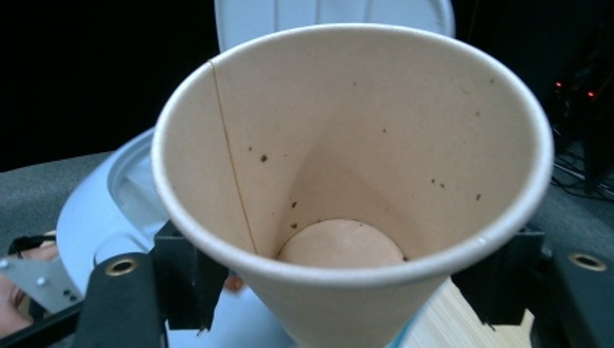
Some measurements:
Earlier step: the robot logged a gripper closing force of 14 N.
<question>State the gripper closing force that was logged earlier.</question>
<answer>The logged gripper closing force was 14 N.</answer>
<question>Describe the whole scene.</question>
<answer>A pale paper cup with small dark specks on its inner wall is held between black gripper jaws. Behind it are a pale bluish-white object with a raised panel and a grey floor, with a dark background. Part of a hand shows at the left edge, and some cables and small red lights are visible on the right.</answer>
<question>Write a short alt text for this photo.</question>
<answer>A gripper holds a paper cup with dark specks scattered inside it.</answer>
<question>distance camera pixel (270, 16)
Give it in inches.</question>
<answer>8.0 inches.</answer>
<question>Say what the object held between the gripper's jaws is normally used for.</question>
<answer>Holding drinks</answer>
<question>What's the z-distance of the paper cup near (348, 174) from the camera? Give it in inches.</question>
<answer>5.4 inches.</answer>
